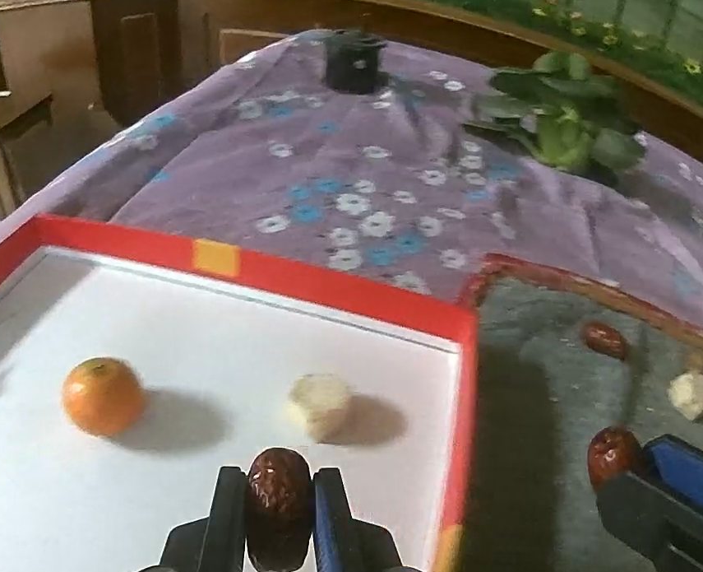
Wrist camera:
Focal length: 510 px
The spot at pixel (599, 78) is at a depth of 411 mm.
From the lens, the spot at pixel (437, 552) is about 154 mm away.
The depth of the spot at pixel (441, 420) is 221 mm.
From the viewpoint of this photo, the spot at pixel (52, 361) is 210 mm away.
